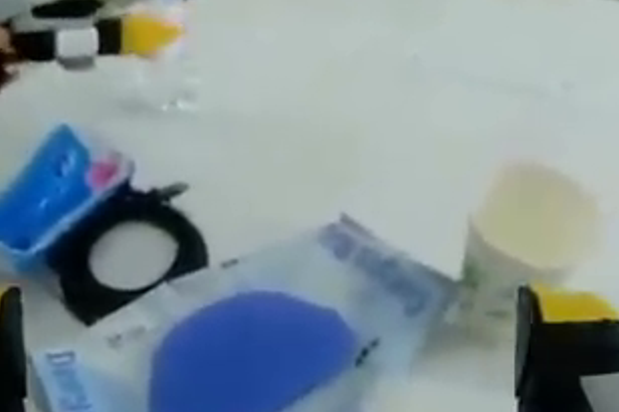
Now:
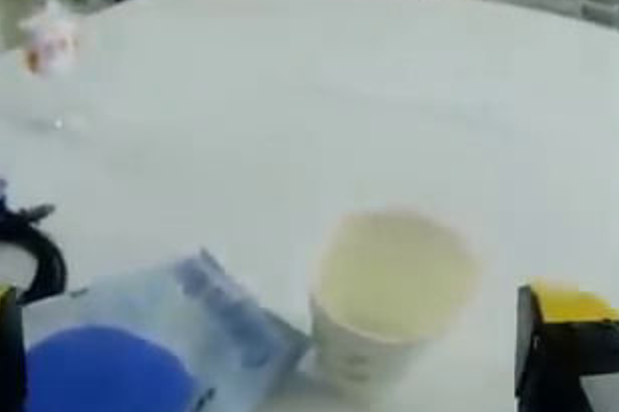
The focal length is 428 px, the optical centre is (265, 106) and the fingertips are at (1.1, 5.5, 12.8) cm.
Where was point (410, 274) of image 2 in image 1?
[550, 217]
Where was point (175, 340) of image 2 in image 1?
[333, 299]
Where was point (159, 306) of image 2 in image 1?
[311, 269]
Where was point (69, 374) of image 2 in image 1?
[232, 340]
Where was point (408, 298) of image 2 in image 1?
[549, 240]
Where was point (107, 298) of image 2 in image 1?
[258, 266]
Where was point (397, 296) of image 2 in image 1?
[541, 238]
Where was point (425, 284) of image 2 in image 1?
[562, 225]
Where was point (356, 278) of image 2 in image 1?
[510, 221]
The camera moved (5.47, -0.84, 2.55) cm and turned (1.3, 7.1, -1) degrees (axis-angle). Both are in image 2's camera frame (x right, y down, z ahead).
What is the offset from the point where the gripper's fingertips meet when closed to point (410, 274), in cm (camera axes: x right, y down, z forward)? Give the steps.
Match in image 1: (550, 217)
Lens distortion: too large to triangulate
Estimated depth ~ 15.1 cm
Right of the camera ~ 5.7 cm
Down from the camera ~ 6.5 cm
From the fingertips = (right, down, depth) - fingertips = (5.7, 6.5, 15.1) - (1.1, 5.5, 12.8) = (4.6, 1.0, 2.3) cm
Would closing now pinch that exact spot? no
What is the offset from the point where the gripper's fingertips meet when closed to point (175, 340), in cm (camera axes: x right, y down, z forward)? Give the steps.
Match in image 1: (333, 299)
Lens distortion: too large to triangulate
Estimated depth ~ 19.3 cm
Right of the camera ~ -4.6 cm
Down from the camera ~ 12.1 cm
From the fingertips = (right, down, depth) - fingertips = (-4.6, 12.1, 19.3) - (1.1, 5.5, 12.8) = (-5.7, 6.6, 6.5) cm
Would closing now pinch that exact spot? no
